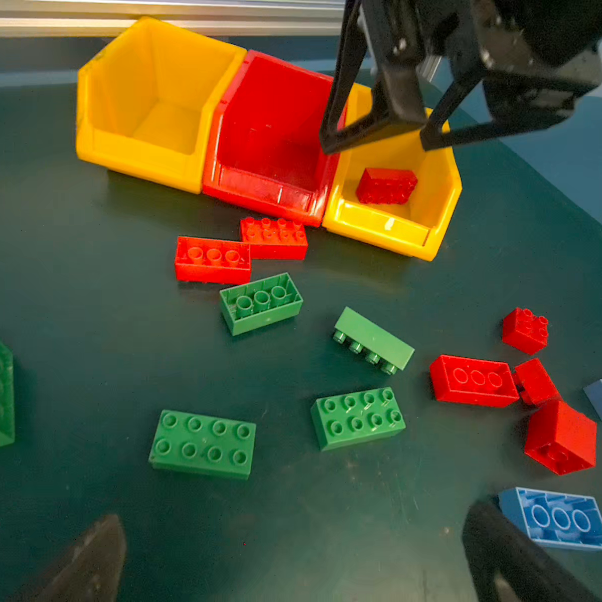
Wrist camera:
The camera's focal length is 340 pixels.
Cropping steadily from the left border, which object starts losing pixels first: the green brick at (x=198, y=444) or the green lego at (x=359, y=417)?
the green brick
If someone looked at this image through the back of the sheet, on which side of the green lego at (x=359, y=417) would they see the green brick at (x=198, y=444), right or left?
right
